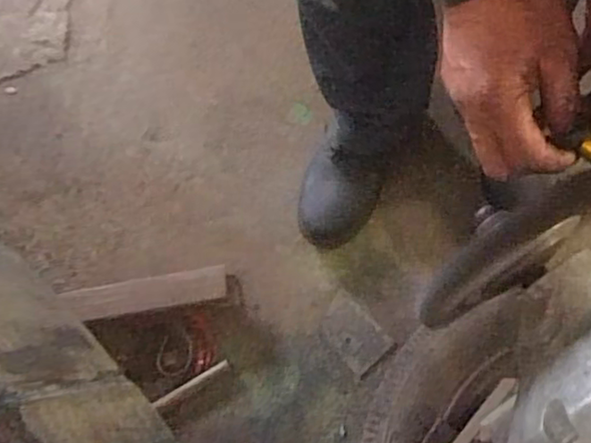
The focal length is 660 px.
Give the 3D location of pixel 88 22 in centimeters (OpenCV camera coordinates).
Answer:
(-33.8, -33.6, 123.9)

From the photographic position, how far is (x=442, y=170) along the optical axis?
992mm

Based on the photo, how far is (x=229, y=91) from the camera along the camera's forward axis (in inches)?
45.00

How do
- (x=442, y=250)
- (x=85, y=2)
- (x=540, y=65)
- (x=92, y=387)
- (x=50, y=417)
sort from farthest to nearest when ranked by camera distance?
(x=85, y=2) > (x=442, y=250) > (x=92, y=387) > (x=50, y=417) > (x=540, y=65)

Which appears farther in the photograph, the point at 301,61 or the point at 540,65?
the point at 301,61

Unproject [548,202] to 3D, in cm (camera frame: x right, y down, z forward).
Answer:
(15.2, -1.2, 37.5)

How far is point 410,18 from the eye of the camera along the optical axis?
0.84 meters

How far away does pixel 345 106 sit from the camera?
87.5 centimetres

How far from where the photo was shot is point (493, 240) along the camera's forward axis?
0.38 m

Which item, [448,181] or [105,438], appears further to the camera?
[448,181]

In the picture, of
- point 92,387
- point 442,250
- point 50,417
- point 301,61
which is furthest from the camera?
point 301,61

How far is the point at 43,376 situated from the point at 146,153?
1.474 ft

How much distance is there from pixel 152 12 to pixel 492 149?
950 mm

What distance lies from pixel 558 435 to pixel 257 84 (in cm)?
89.7

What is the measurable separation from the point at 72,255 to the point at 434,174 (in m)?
0.57

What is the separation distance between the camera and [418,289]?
96.2cm

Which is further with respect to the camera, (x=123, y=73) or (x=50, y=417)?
(x=123, y=73)

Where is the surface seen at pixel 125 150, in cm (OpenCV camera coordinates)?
(-26.0, -11.1, 114.5)

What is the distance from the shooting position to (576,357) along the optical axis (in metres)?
0.33

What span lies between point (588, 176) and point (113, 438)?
1.990ft

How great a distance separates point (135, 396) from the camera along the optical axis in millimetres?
864

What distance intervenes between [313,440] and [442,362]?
0.24 metres

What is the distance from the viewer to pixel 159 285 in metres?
0.98
